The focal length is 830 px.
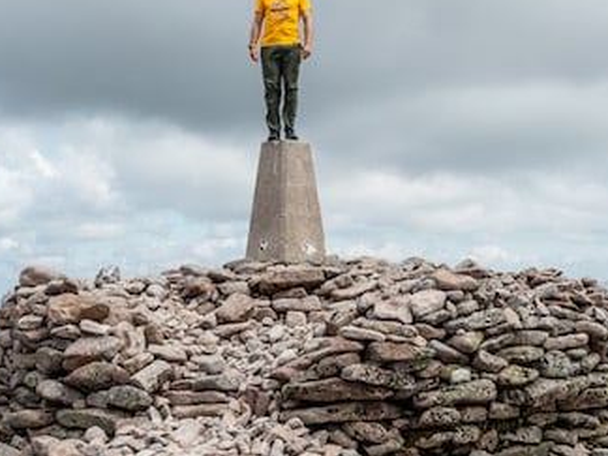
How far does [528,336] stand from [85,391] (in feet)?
21.5

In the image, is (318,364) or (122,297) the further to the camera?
(122,297)

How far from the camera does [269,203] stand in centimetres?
1675

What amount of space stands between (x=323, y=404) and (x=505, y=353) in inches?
115

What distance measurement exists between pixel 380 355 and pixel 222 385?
2.34 m

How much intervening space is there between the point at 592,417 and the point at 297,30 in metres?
9.41

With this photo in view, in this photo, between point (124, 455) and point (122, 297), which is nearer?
point (124, 455)

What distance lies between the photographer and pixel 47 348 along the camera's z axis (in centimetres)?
1249

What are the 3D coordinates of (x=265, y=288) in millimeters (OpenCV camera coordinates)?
(-678, 1106, 15328)

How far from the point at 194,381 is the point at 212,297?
3275mm

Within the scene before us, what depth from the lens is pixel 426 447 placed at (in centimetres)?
1152

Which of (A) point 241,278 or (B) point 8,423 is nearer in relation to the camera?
(B) point 8,423

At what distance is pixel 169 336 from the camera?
533 inches

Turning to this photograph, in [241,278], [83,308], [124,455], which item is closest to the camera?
[124,455]

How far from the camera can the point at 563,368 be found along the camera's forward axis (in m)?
12.6

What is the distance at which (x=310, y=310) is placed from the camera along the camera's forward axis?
14624mm

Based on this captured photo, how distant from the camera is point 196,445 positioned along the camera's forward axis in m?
10.7

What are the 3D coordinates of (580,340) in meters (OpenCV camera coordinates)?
(4.42, 1.80, 12.98)

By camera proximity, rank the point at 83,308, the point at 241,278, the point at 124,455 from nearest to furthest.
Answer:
the point at 124,455
the point at 83,308
the point at 241,278

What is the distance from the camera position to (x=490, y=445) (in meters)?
11.9

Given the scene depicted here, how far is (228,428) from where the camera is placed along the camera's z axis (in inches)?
439

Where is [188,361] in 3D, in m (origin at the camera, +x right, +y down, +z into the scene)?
(-1.70, 1.99, 12.61)

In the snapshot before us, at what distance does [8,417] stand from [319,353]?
4548mm
